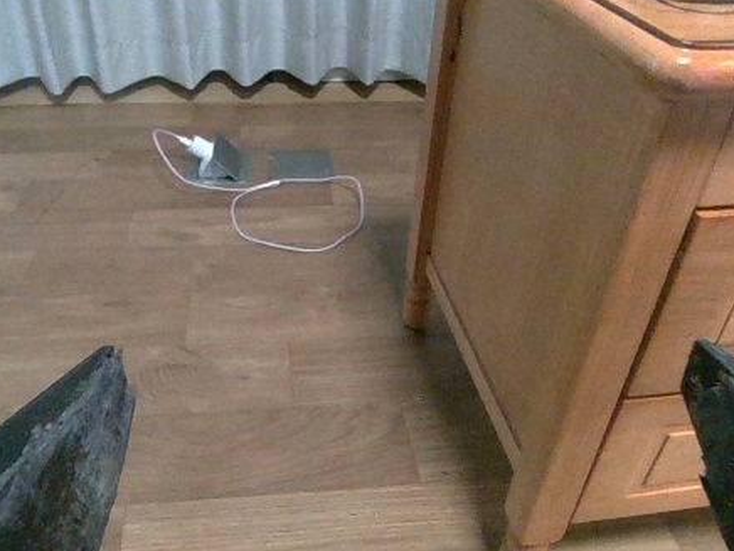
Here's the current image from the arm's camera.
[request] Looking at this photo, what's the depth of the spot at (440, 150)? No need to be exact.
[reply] 76 centimetres.
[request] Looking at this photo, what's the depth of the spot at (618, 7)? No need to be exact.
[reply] 36 centimetres.
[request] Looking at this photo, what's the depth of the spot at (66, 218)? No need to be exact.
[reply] 116 centimetres.
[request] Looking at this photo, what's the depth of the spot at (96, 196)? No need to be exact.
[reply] 122 centimetres.
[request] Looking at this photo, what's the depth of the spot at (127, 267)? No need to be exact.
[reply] 105 centimetres.
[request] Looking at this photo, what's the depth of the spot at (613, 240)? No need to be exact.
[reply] 40 centimetres.
